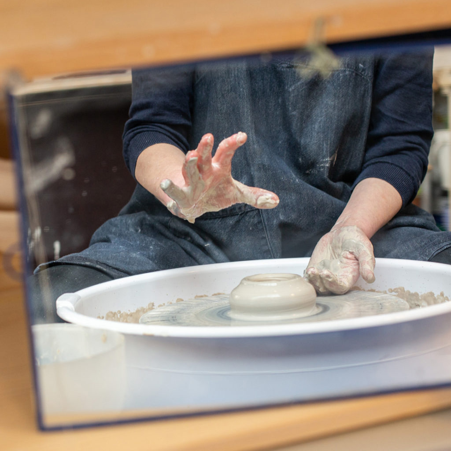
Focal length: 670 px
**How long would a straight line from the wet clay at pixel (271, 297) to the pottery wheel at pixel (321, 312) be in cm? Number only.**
8

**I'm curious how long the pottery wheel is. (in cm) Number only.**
37

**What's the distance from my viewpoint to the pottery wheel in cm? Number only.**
87

